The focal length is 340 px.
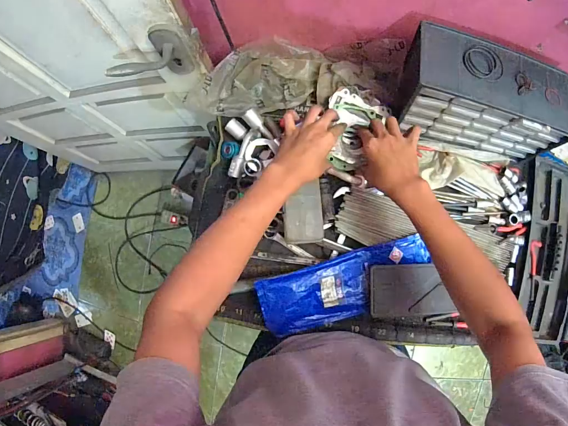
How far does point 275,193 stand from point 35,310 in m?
1.65

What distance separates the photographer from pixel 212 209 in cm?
62.3

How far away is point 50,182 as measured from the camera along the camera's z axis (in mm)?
1389

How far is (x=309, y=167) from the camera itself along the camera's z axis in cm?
48.6

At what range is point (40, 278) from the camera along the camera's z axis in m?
1.38

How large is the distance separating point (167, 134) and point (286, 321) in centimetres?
73.9

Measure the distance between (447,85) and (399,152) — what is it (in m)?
0.12

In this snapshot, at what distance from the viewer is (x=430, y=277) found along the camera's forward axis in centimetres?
54.5

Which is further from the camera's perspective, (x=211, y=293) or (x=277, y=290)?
(x=277, y=290)

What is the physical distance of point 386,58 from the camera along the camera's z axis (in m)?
0.56

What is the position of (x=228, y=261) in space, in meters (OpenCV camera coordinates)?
(-0.066, 0.058, 0.400)

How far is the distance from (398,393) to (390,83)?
0.52 meters

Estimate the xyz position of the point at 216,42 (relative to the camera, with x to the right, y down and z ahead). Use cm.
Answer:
(-14.4, -35.3, 64.0)

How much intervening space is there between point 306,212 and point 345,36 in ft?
1.10

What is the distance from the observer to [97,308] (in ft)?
4.46

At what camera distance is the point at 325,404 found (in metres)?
0.26

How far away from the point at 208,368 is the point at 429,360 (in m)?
0.95

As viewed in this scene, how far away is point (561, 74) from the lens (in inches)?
15.91

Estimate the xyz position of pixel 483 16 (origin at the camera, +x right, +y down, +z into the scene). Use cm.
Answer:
(31.5, -32.0, 41.5)
